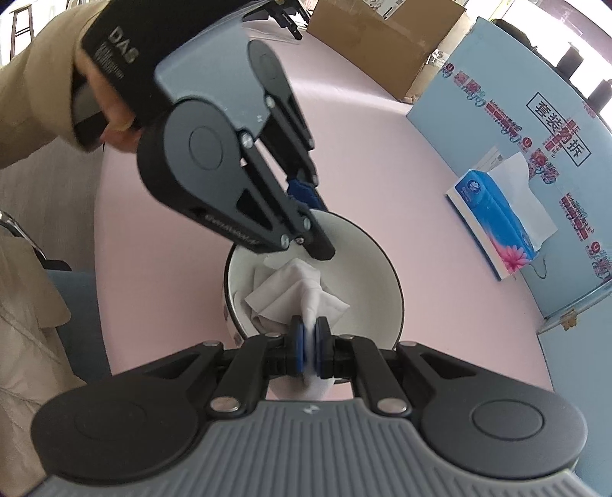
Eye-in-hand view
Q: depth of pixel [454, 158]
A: ~464 millimetres
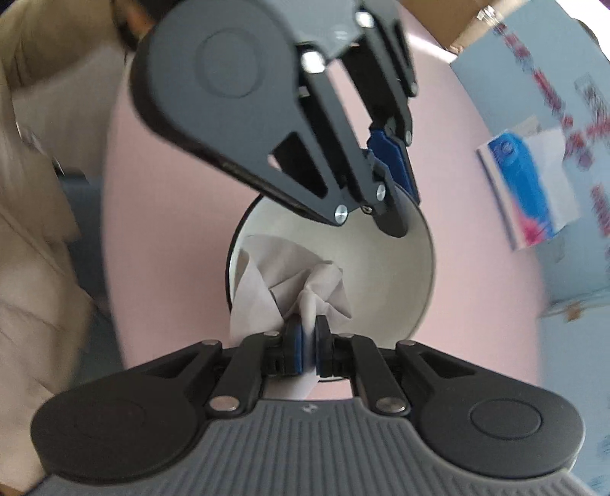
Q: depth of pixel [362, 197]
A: ~110 millimetres
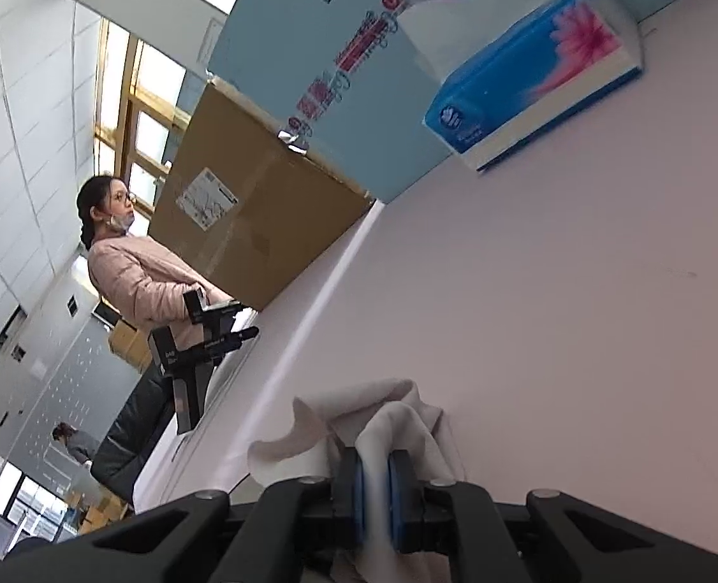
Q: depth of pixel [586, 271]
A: ~172 millimetres
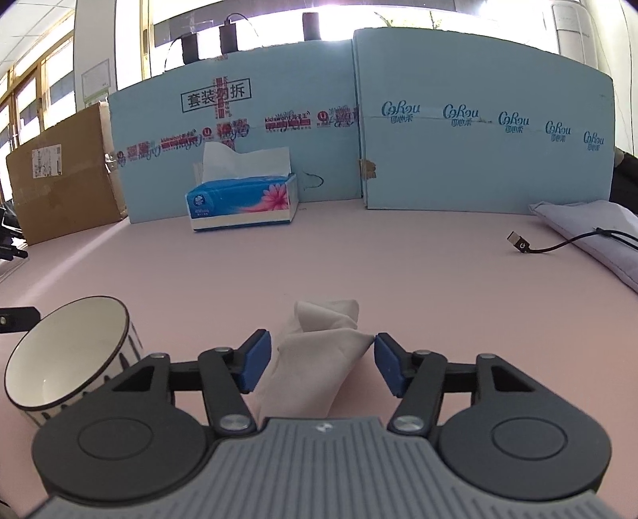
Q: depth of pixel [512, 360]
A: ~166 millimetres
